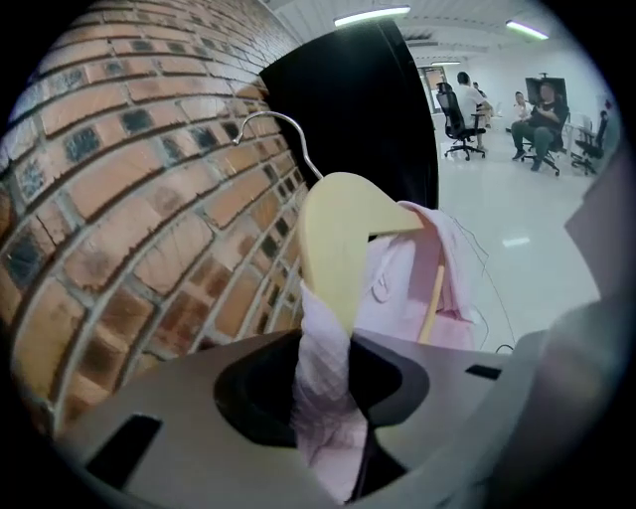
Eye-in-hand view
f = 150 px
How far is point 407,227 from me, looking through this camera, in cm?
roughly 12.2 centimeters

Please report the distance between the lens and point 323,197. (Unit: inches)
roughly 4.0 inches

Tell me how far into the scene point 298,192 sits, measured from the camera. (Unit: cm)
roughly 46.7 centimeters

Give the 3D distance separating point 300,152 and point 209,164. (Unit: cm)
roughly 34.3 centimeters

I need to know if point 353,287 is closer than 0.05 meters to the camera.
no

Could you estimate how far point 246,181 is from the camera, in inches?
roughly 10.5 inches

